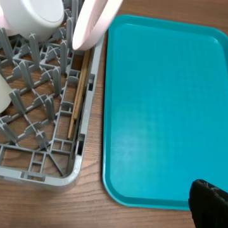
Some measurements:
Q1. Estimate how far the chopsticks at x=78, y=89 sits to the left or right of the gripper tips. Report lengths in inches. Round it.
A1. left: 1 inch

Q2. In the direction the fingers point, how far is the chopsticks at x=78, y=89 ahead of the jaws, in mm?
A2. about 292 millimeters

